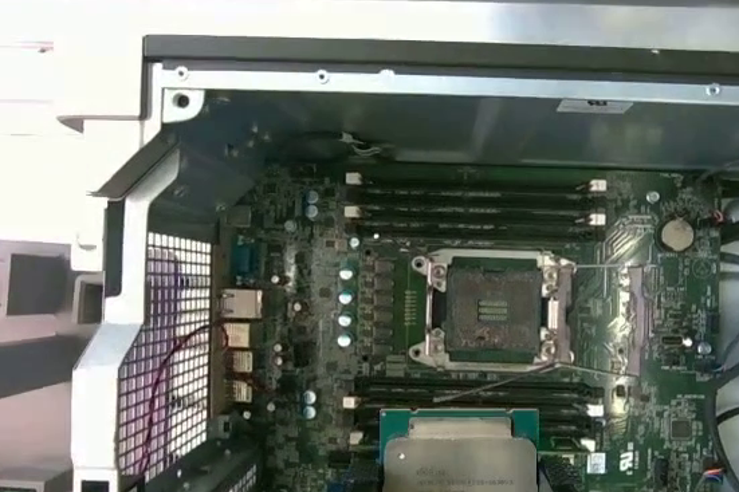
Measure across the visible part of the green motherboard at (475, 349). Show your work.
Actual size ≈ 28.9 cm
Endpoints: (252, 347), (712, 352)
Size in the image = √((712 - 252)² + (352 - 347)²) = 460 px
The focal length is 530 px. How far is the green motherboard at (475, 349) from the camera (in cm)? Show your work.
Distance = focal length × actual size / size in the image = 530 × 28.9 / 460 = 33.3 cm
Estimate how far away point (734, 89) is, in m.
0.187
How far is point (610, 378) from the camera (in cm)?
33.6
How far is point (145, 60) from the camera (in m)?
0.188
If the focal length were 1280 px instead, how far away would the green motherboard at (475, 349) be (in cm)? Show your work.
Distance = focal length × actual size / size in the image = 1280 × 28.9 / 460 = 80.4 cm
